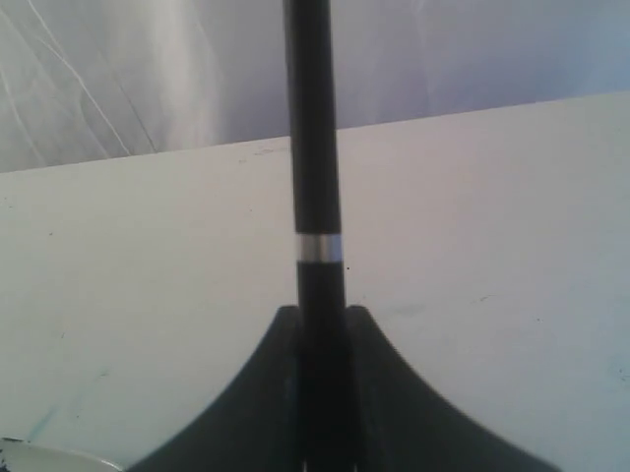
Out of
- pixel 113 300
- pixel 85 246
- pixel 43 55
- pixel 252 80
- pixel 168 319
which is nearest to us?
pixel 168 319

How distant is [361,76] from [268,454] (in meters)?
0.564

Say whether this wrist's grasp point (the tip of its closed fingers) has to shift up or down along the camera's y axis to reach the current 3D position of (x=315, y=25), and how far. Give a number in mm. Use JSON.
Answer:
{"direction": "up", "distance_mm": 73}

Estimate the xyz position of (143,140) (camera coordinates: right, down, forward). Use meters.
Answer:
(-0.253, -0.111, 0.720)

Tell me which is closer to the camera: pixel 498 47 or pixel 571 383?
pixel 571 383

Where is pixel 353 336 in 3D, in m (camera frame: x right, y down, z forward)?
(0.008, 0.026, 0.104)

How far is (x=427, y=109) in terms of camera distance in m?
0.607

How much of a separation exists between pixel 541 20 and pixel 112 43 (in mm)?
507

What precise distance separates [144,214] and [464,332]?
0.363 meters

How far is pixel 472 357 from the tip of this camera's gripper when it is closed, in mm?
237

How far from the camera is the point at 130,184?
59.1 cm

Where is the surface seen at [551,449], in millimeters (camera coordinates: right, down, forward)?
(132, 131, 273)

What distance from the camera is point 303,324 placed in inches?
4.00

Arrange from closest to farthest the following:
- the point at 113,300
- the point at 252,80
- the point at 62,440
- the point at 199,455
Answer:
the point at 199,455
the point at 62,440
the point at 113,300
the point at 252,80

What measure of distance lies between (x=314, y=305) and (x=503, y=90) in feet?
1.816

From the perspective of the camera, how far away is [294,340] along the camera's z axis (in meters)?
0.104

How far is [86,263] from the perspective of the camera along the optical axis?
1.634 ft

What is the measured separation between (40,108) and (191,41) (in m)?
0.285

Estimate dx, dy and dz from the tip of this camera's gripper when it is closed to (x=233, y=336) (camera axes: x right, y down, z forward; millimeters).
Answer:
(-65, 63, 265)

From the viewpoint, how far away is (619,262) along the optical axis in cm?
35.0

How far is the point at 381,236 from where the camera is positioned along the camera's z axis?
0.427m

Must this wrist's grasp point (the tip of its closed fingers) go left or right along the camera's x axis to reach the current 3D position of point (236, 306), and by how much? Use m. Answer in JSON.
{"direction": "left", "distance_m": 0.067}

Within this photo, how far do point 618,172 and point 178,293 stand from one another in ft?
1.290

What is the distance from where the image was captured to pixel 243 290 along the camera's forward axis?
0.420m

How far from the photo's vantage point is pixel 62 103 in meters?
0.702

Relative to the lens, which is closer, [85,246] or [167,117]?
[85,246]

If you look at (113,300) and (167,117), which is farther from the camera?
(167,117)
